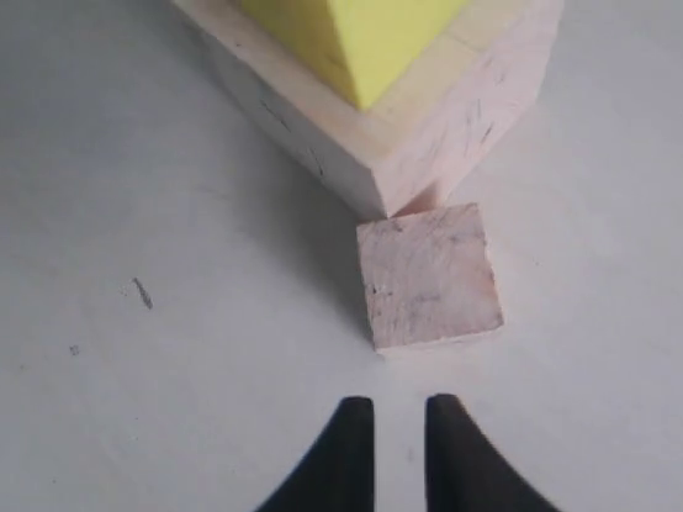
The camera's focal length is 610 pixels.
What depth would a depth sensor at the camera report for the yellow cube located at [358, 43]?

12.4 cm

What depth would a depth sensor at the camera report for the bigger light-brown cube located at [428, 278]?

17.8 cm

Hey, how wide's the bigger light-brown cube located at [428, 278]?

3.7 cm

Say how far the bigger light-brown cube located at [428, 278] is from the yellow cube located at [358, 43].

7.4 cm

